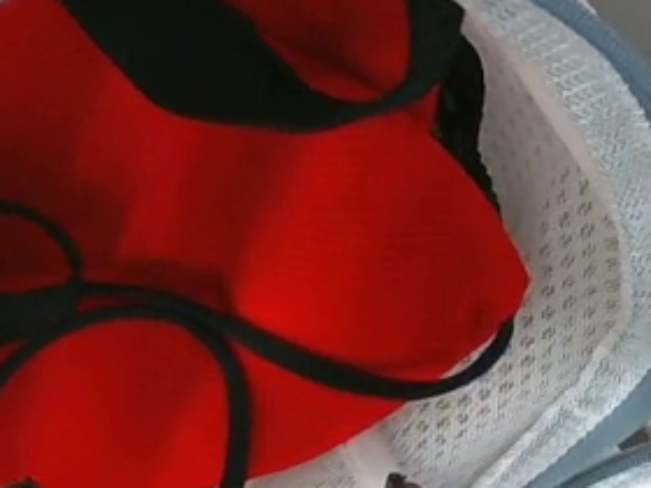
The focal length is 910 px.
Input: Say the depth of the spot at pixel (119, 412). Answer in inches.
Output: 7.4 in
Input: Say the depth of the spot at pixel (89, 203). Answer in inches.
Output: 6.8 in
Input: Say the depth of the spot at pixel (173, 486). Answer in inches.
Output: 7.5 in
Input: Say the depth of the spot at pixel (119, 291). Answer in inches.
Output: 7.1 in
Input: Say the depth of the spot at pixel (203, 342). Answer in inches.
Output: 7.2 in
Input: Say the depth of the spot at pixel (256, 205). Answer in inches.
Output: 6.9 in
